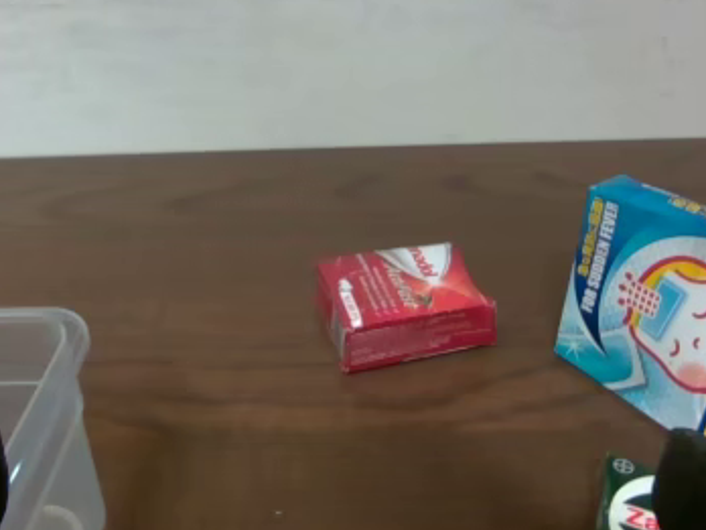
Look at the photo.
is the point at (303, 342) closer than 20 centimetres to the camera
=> no
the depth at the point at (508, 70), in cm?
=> approximately 58.0 centimetres
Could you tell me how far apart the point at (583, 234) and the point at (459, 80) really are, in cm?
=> approximately 29.6 centimetres
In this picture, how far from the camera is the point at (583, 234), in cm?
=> approximately 32.9 centimetres
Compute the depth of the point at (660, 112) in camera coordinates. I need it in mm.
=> approximately 606 millimetres
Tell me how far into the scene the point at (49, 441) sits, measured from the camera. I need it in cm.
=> approximately 21.3 centimetres
